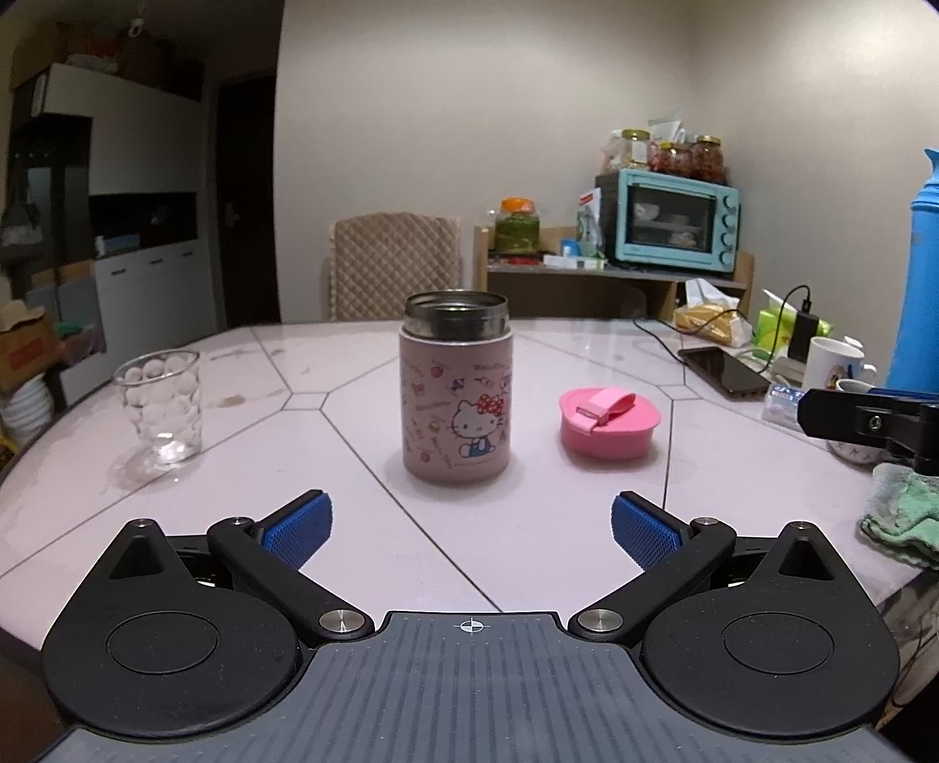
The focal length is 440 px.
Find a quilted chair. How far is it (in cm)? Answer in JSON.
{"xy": [395, 266], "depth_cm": 132.6}
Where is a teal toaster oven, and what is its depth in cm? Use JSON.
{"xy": [669, 222], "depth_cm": 120.0}
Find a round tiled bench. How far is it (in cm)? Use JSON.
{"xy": [734, 470], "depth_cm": 32.4}
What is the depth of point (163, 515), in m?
0.25
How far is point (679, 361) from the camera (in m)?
0.58
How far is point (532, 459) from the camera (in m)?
0.35
